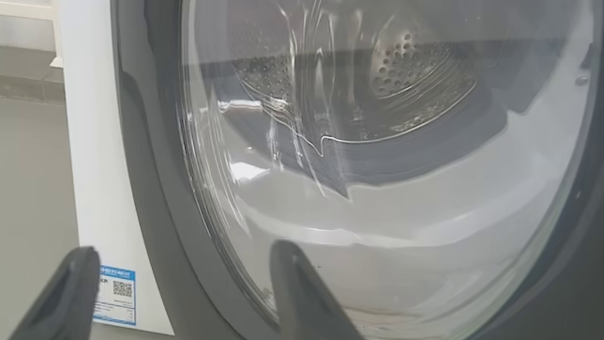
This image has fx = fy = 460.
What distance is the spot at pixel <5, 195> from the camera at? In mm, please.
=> Maybe 771 millimeters.
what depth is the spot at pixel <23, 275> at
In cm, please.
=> Somewhere near 63.7 centimeters.
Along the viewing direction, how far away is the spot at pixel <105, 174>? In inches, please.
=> That's 18.3 inches.
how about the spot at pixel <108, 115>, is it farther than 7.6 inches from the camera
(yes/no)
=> Yes
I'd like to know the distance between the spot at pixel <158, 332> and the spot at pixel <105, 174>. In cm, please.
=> I'd say 24.8 centimeters.
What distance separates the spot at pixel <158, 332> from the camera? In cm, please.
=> It's 59.1 centimeters away.
